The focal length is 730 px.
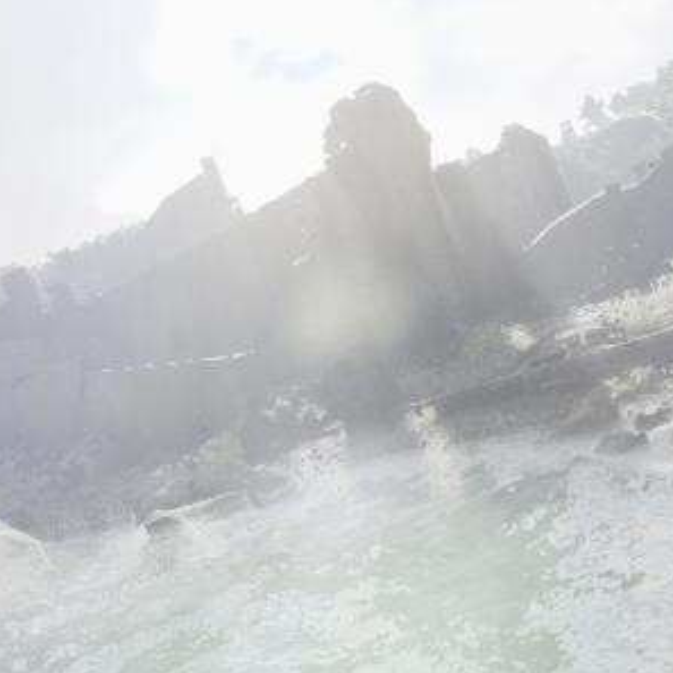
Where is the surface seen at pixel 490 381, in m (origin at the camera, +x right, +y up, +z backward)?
(2.91, -0.88, -13.66)

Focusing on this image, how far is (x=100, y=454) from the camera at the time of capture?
21379 millimetres

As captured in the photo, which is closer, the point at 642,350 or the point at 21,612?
the point at 642,350

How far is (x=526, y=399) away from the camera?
1290 centimetres

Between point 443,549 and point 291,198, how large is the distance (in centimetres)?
2081

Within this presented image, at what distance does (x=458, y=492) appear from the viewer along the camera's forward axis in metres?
10.9

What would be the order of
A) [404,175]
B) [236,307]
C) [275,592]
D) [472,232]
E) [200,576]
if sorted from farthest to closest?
[236,307] > [472,232] > [404,175] > [200,576] > [275,592]

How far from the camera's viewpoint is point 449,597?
874 cm

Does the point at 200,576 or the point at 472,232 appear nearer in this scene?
the point at 200,576

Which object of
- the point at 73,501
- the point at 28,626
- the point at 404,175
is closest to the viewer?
the point at 28,626

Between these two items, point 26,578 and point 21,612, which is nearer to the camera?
point 21,612

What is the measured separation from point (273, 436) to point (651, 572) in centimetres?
1091

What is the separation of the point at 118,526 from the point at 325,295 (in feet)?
23.2

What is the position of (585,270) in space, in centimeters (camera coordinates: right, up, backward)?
(797, 204, -2337)

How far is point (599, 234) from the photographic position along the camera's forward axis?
75.6 feet

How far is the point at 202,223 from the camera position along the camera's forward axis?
68991 millimetres

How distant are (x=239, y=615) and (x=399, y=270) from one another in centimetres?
1127

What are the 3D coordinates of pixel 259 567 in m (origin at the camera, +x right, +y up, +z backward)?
(-1.07, -3.24, -9.90)

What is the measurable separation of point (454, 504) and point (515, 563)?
2.01 m

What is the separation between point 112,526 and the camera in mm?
16448

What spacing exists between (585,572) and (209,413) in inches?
514

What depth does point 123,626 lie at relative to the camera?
11.8 metres

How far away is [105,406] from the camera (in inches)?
856
